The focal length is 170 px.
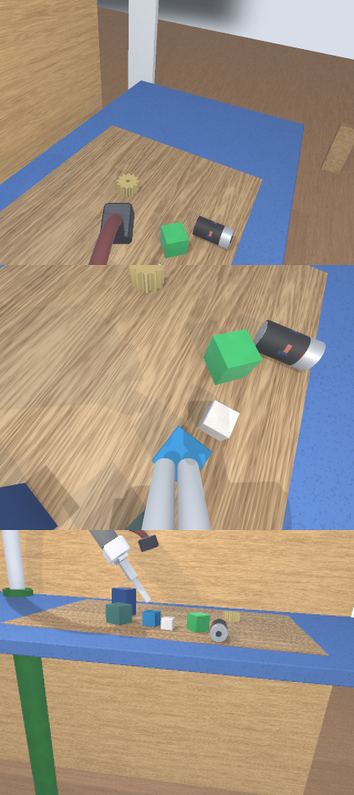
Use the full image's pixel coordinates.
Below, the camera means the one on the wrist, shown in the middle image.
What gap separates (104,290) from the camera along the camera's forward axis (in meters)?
0.206

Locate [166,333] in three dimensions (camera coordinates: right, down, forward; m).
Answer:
(-0.012, -0.074, 0.194)

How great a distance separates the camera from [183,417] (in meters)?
0.162

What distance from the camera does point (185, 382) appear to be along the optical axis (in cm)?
17.5

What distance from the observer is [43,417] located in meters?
0.149

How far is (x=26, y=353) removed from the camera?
6.60 inches

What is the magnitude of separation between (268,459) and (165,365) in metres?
0.135

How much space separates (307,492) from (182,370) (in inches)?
6.40

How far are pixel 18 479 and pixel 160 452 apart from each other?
11.5 centimetres

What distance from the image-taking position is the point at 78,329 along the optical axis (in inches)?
7.22

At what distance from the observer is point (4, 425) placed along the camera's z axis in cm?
14.3

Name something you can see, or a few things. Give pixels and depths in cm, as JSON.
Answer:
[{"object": "block", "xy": [183, 449], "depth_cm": 12.1}, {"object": "gear", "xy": [146, 277], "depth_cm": 19.3}, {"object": "cube", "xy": [219, 421], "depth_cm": 13.9}, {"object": "battery", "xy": [288, 346], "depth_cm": 16.9}]

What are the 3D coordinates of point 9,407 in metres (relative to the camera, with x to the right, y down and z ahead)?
(-0.148, 0.008, 0.149)

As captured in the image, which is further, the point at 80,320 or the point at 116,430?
the point at 80,320

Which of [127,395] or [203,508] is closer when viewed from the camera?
[203,508]

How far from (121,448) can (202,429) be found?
0.073 meters

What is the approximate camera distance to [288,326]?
0.217 m

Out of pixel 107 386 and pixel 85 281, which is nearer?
pixel 107 386
